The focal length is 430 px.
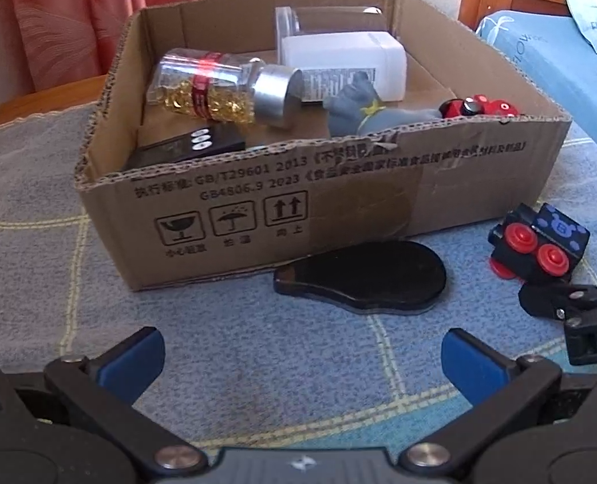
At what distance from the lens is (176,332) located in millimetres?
198

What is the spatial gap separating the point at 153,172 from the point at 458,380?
133mm

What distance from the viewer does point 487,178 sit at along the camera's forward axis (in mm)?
208

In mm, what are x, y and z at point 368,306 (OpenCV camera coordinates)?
(34, 31, 201)

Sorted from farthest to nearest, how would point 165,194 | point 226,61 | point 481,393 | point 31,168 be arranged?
point 31,168, point 226,61, point 165,194, point 481,393

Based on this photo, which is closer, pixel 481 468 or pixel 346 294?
pixel 481 468

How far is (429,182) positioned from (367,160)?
0.04 meters

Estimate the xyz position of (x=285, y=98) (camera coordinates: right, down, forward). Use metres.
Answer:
(-0.008, -0.084, 0.241)

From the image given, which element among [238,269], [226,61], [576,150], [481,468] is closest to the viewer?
[481,468]

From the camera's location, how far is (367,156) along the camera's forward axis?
7.04 inches

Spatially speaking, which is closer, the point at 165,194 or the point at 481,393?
the point at 481,393

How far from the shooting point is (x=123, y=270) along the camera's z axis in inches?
7.71

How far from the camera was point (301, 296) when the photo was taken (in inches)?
8.35

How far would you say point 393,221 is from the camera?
21.6cm

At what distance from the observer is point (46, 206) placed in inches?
9.85

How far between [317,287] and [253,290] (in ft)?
0.11

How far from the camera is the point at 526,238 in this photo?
203 millimetres

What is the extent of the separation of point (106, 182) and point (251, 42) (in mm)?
267

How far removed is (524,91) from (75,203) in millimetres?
296

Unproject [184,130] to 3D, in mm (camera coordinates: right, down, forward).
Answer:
(-77, -75, 272)

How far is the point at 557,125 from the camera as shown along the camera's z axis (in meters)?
0.19

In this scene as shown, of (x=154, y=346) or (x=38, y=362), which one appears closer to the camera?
(x=154, y=346)

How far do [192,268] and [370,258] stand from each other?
9.0 cm
